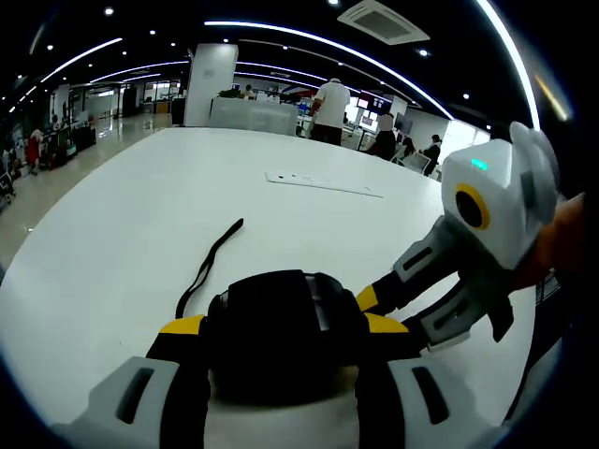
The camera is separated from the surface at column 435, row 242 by 12.5cm.
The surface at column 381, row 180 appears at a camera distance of 62.5cm.
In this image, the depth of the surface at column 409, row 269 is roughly 13.2cm.
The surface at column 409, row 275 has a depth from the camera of 12.9cm.
